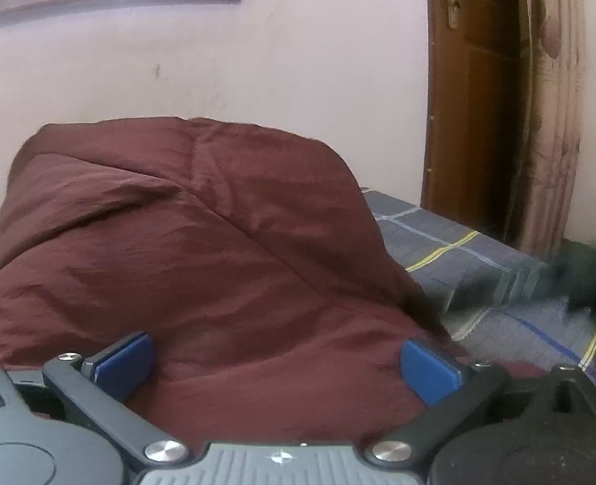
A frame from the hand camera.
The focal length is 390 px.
Depth comparison between the spot at pixel (379, 133) and the spot at pixel (368, 16): which is farther?
Options: the spot at pixel (379, 133) | the spot at pixel (368, 16)
the spot at pixel (379, 133)
I'm checking: the spot at pixel (24, 382) further than 3 cm from the camera?
Options: Yes | No
Yes
i need the depth for the spot at pixel (519, 432)
Options: 9.7 cm | 6.2 cm
6.2 cm
What distance separates the spot at pixel (245, 20) from the camera?
Options: 52.8 cm | 226.3 cm | 109.3 cm
52.8 cm
